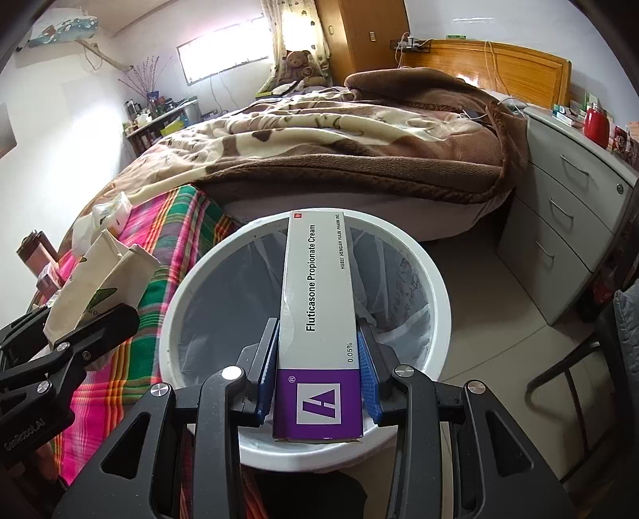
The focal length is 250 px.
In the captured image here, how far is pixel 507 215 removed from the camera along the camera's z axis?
65.1cm

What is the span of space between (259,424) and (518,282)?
3.182 feet

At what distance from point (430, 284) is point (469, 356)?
584 millimetres

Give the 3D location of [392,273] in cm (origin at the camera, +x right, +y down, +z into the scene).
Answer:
(7.8, 0.8, 23.5)

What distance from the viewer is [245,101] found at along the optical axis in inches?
83.42

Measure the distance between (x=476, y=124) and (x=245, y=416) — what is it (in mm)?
792

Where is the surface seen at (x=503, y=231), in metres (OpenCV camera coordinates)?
(0.684, -0.120, 0.689)

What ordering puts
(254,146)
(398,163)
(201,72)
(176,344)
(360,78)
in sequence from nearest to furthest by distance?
(176,344)
(398,163)
(254,146)
(360,78)
(201,72)

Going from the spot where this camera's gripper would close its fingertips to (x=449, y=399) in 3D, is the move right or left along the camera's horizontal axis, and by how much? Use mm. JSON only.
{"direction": "right", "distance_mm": 44}

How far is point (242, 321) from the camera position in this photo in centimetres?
26.4

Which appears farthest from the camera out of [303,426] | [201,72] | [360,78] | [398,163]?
[201,72]

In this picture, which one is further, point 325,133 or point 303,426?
point 325,133

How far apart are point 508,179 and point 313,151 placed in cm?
47.9

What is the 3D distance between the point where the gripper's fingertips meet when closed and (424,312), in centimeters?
9.7

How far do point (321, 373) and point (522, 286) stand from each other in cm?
93.4

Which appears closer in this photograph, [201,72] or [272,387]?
[272,387]

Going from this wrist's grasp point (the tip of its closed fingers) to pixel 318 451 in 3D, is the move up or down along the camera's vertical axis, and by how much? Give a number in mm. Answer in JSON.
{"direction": "down", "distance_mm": 66}

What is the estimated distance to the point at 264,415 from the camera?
6.8 centimetres

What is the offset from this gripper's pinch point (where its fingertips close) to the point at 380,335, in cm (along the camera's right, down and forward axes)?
(8.0, 5.0, 15.4)

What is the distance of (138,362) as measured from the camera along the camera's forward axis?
0.557 ft

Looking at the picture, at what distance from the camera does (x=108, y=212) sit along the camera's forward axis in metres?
0.334

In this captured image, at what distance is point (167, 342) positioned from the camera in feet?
0.578

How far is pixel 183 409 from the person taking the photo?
0.061m

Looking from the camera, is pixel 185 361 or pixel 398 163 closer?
pixel 185 361

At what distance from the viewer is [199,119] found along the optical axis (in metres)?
2.028

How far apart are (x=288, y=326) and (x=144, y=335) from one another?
0.580 feet

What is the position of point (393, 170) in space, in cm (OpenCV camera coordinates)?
(16.4, -19.2, 45.6)
